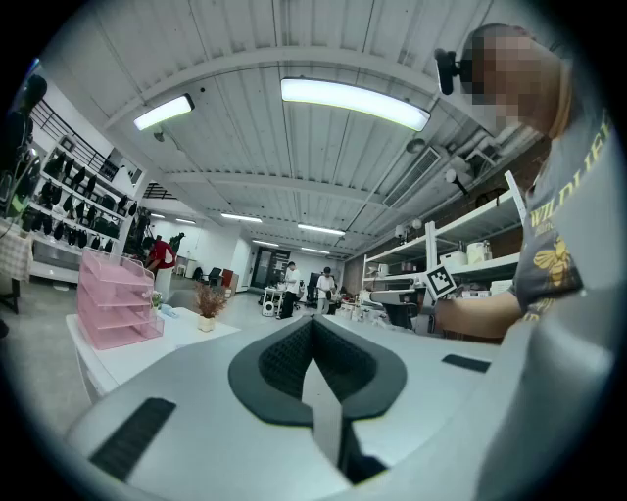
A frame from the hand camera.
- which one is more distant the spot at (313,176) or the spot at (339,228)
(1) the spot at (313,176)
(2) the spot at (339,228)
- 2
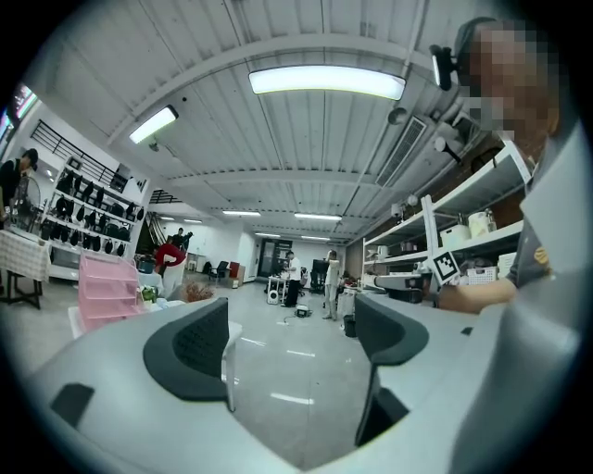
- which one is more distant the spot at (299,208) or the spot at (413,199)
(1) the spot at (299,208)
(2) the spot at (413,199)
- 1
